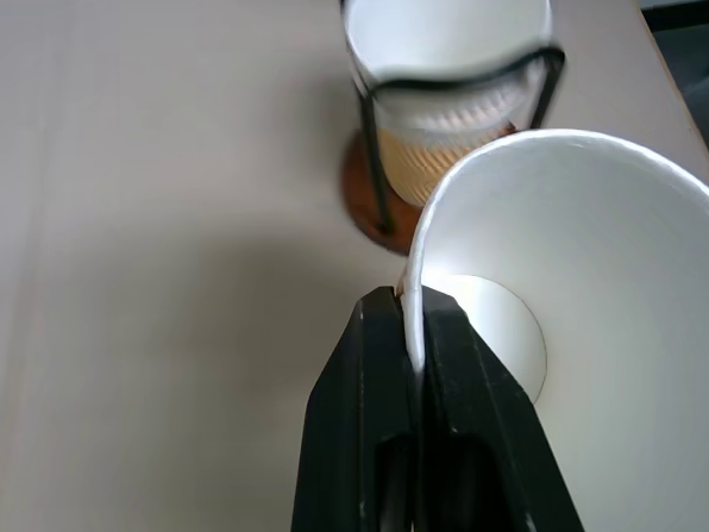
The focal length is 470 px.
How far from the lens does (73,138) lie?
1.026ft

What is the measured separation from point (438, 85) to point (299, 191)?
0.482 feet

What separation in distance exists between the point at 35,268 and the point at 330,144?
7.83 inches

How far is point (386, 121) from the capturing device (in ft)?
0.607

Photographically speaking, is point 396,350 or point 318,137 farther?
point 318,137

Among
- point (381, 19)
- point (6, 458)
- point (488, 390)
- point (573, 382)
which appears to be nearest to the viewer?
point (488, 390)

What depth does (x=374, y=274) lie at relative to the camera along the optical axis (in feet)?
0.857

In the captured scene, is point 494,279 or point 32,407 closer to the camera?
point 494,279

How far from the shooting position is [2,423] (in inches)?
10.13

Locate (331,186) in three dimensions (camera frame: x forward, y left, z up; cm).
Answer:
(28.0, 1.4, 4.8)

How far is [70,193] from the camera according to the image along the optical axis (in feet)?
0.982

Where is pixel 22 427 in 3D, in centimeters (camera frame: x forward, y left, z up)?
(25.5, 18.5, -9.0)

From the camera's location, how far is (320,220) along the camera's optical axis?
27.4 centimetres

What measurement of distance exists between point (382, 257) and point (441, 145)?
92mm

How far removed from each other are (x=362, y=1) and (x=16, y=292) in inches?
10.34

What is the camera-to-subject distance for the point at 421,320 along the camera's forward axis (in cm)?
7.1

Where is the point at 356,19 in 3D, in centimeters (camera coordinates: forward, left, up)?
(18.1, -0.1, 9.6)

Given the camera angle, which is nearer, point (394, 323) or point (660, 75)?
point (394, 323)

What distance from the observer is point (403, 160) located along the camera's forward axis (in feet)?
0.681

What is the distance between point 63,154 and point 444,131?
26.8cm

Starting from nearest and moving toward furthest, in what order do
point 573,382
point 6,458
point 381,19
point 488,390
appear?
point 488,390, point 573,382, point 381,19, point 6,458

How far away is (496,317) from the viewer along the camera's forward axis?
0.148 meters
